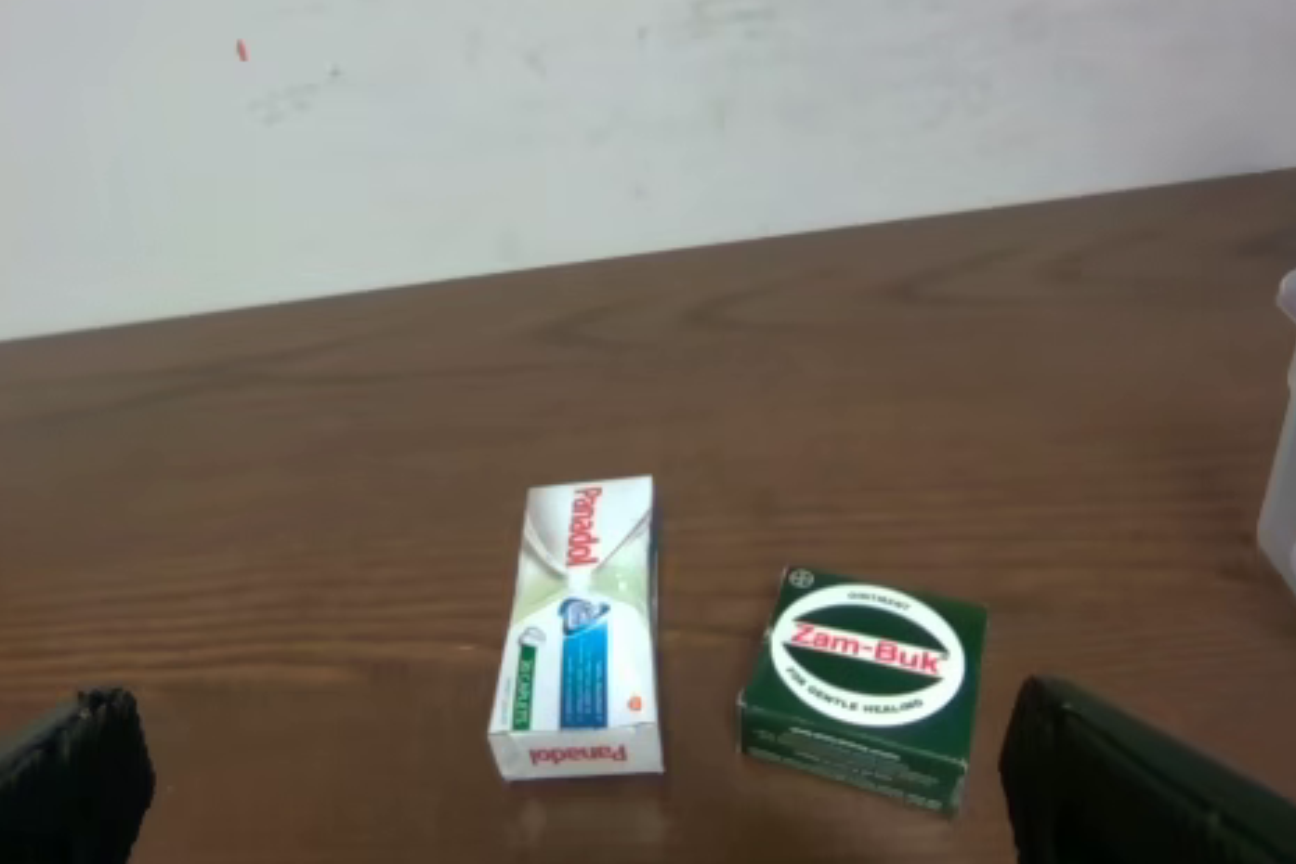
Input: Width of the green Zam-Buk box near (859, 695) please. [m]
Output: 0.061 m
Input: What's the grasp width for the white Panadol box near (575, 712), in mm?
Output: 47 mm
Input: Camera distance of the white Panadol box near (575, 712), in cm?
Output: 26.8 cm
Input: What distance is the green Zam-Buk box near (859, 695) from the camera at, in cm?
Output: 26.0 cm
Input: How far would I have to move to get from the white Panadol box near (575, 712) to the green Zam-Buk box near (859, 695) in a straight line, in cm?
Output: 8.2 cm
